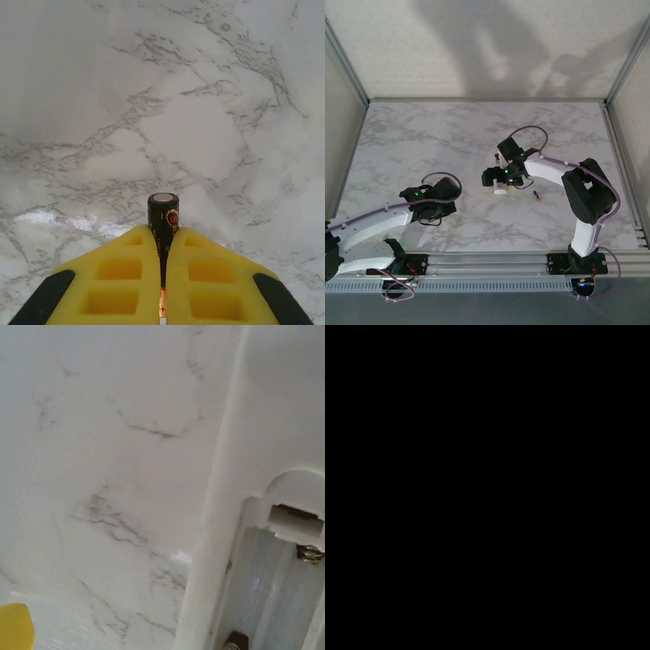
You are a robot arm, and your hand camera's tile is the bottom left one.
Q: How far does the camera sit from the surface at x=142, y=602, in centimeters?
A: 12.7
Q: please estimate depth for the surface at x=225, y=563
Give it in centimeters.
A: 8.4
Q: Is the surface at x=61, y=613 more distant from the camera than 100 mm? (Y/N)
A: Y
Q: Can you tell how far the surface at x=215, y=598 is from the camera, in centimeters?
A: 8.5
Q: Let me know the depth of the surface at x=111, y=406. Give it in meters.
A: 0.115
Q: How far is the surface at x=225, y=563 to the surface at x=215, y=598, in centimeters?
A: 1.0
